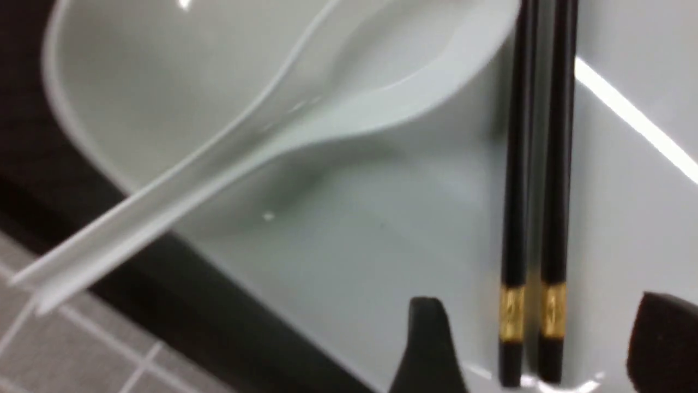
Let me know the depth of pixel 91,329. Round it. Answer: 19 cm
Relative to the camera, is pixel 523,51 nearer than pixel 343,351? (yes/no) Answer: yes
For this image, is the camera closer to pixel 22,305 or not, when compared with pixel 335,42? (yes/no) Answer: no
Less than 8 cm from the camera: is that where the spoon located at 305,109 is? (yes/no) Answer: no
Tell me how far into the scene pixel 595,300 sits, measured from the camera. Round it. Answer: 19 cm
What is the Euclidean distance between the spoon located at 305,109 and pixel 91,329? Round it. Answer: 12 cm
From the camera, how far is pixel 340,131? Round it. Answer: 17 cm
